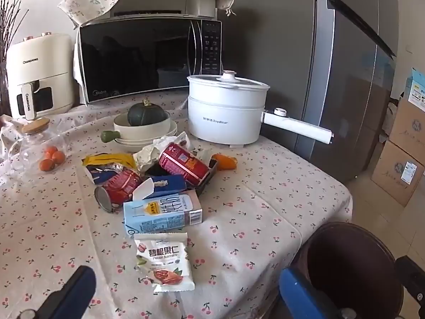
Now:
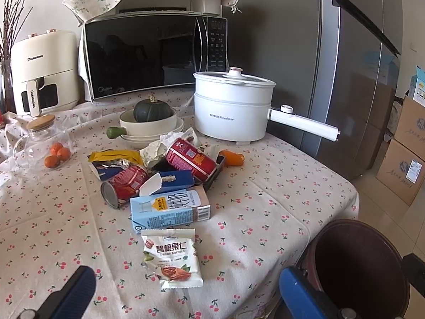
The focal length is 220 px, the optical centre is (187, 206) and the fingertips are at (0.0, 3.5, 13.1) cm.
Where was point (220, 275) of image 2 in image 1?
[212, 279]
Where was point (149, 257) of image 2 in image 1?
[142, 261]
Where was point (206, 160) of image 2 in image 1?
[199, 164]
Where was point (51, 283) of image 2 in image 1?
[46, 286]
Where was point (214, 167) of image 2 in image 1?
[207, 171]
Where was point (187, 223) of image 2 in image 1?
[179, 227]
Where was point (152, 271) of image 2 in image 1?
[144, 274]
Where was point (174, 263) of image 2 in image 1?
[166, 267]
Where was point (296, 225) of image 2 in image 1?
[288, 228]
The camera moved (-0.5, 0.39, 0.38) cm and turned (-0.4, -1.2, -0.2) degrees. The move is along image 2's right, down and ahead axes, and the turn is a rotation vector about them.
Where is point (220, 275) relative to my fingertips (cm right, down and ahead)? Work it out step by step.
Match in image 1: (212, 279)
Lens distortion: small
Corrected for the turn = (212, 279) rotated by (0.4, 1.2, 0.2) degrees = (216, 278)
Disparity in x = 216 - 220 = -4 px, too small to triangulate
Depth by eye ≈ 27.0 cm
Right of the camera ≈ 4.3 cm
Down from the camera ≈ 8.9 cm
Offset = (right, down, depth) - fingertips = (4.3, 8.9, 27.0) - (0.0, 3.5, 13.1) = (4.3, 5.4, 13.9) cm
Between the fingers? no
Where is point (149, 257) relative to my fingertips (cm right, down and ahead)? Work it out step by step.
Match in image 1: (142, 261)
Lens distortion: small
Corrected for the turn = (142, 261) rotated by (0.4, 1.2, 0.2) degrees = (147, 259)
Disparity in x = 147 - 149 = -2 px, too small to triangulate
Depth by eye ≈ 29.1 cm
Right of the camera ≈ -5.1 cm
Down from the camera ≈ 6.9 cm
Offset = (right, down, depth) - fingertips = (-5.1, 6.9, 29.1) - (0.0, 3.5, 13.1) = (-5.1, 3.4, 16.0) cm
Between the fingers? no
